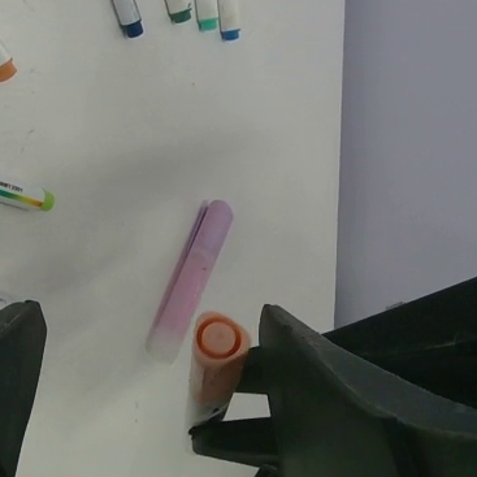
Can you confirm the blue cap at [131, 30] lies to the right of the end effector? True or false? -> False
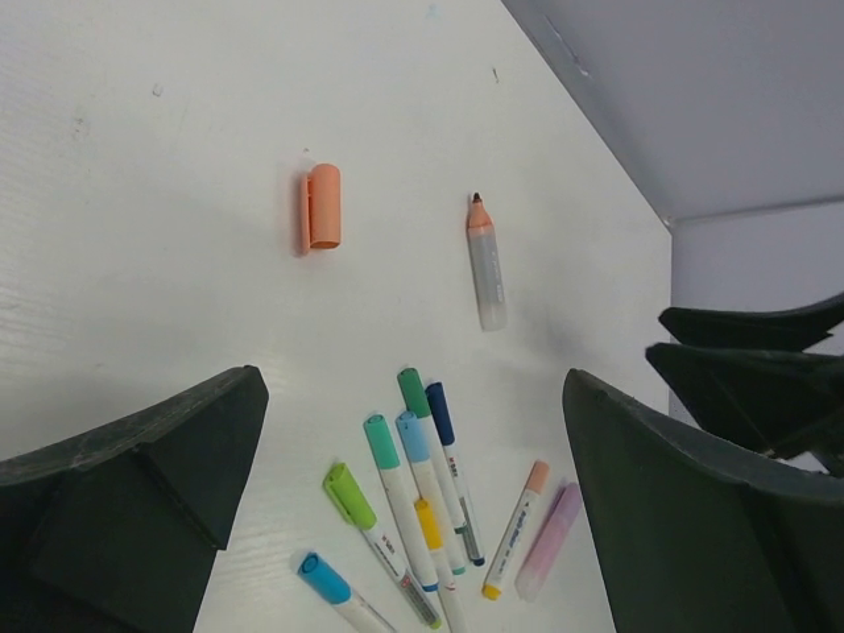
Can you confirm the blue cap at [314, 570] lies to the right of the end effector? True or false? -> False
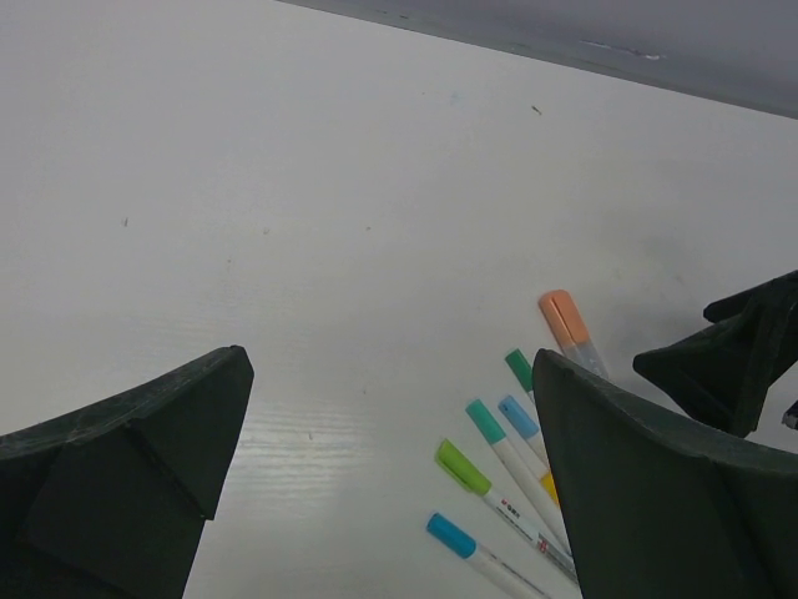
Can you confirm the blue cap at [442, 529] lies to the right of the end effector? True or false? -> True
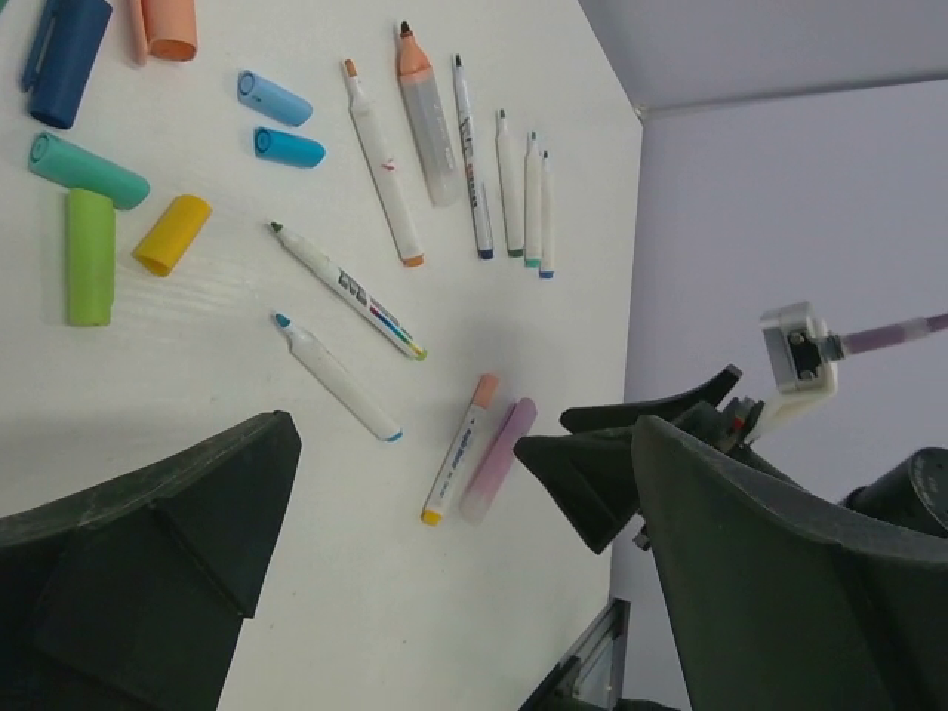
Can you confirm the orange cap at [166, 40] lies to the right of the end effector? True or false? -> False
